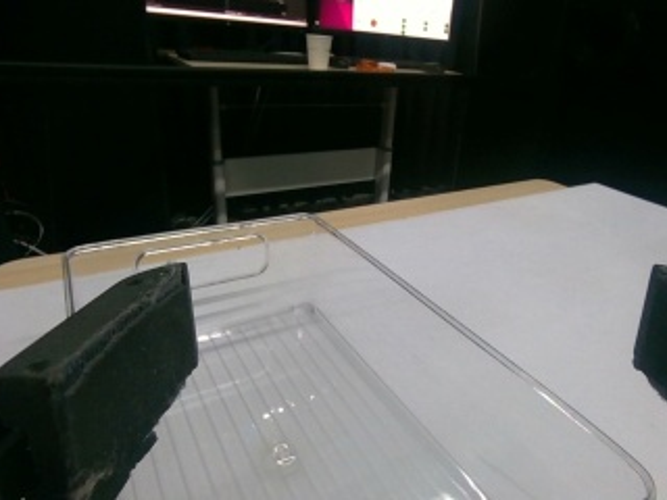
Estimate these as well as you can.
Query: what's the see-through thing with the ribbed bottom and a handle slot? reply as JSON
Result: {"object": "clear plastic bin"}
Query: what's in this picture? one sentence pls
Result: A clear plastic bin sits on a white-covered table between two dark gripper fingers, with a desk, monitors and a white cup in the dim background.
Query: Would you say the spot at <340, 165> lies more than 1 meter from where the camera is?
Result: yes
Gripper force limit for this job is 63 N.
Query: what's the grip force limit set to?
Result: 63 N
